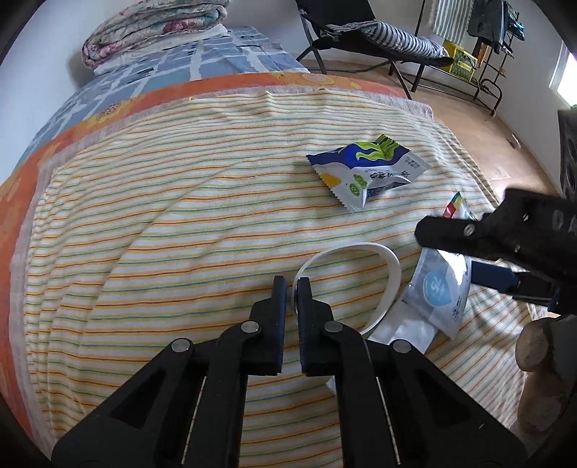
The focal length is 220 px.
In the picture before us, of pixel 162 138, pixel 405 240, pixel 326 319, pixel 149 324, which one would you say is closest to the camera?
pixel 326 319

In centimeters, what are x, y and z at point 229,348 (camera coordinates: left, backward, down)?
(1.9, -6.3, 3.9)

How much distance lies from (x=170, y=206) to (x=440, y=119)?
1484 millimetres

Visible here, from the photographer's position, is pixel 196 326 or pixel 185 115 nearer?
pixel 196 326

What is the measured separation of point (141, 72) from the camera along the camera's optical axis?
456mm

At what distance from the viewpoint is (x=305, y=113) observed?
0.744 ft

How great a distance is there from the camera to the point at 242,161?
17.6cm

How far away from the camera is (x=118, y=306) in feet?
0.342

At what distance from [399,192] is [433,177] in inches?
2.53

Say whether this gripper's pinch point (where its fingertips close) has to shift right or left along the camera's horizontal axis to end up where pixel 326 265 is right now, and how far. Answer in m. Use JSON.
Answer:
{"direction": "right", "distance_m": 0.023}

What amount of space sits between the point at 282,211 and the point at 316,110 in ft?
0.509

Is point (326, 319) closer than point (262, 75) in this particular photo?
Yes

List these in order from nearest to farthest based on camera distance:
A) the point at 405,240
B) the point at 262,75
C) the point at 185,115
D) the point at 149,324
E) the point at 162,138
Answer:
the point at 149,324
the point at 405,240
the point at 162,138
the point at 185,115
the point at 262,75

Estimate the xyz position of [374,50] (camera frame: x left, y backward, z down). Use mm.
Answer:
(-313, -583, -654)

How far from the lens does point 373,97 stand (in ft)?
0.913

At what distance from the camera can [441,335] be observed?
4.48 inches

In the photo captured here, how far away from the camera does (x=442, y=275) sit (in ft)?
0.394

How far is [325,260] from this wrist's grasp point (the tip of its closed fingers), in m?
0.028

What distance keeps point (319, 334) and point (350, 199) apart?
10.4 centimetres

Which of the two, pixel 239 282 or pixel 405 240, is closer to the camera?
pixel 239 282

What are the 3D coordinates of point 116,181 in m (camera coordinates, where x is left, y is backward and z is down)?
(0.157, -0.154, -0.042)

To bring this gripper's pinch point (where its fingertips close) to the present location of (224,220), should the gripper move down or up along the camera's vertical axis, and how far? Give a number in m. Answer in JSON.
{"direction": "up", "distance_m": 0.039}

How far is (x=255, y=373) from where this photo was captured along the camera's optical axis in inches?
2.48

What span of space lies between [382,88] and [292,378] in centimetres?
51.6

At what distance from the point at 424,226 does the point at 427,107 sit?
0.339m

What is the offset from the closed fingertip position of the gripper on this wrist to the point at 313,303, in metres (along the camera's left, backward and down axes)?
(-0.011, 0.036, -0.001)

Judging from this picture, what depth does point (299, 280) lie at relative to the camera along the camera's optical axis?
0.375ft
